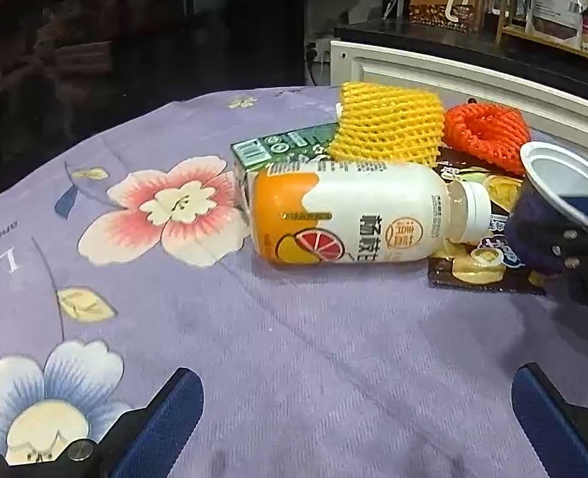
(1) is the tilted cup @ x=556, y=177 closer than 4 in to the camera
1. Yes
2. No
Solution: 2
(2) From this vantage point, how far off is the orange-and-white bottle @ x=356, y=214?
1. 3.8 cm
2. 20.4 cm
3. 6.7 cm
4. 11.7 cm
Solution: 2
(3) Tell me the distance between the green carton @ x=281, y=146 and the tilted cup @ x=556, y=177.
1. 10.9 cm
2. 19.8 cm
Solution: 2
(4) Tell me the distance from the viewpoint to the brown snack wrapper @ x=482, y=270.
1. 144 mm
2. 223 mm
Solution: 2
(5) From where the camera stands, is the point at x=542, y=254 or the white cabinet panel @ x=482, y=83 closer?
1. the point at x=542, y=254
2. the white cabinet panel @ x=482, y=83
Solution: 1
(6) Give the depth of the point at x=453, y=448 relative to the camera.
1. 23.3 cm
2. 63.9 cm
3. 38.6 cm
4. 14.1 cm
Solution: 4
